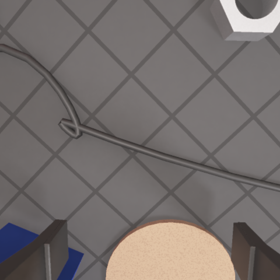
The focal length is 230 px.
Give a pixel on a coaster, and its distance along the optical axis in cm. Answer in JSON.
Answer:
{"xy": [169, 254], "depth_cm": 14.5}

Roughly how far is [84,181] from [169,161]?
55mm

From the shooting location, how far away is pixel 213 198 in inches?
5.53

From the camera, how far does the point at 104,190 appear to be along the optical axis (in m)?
0.145

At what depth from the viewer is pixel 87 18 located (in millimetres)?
128

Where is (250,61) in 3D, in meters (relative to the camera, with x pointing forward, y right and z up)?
(0.125, 0.063, 0.044)

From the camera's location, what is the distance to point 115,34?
0.422 feet

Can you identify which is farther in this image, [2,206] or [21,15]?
[2,206]

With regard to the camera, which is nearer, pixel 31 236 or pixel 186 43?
pixel 186 43

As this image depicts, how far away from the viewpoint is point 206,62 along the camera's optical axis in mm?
127

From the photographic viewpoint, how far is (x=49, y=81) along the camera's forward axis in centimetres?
13.2

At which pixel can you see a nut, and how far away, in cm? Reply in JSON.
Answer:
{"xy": [245, 26], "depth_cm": 10.7}

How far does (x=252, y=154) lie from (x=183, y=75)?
2.51 inches

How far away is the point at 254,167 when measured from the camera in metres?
0.135

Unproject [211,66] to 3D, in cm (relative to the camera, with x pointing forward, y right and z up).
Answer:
(12.7, 4.0, 4.2)

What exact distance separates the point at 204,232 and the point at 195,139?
0.059 metres

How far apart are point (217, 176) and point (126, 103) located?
7.1 centimetres

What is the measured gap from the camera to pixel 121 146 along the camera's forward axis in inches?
5.32
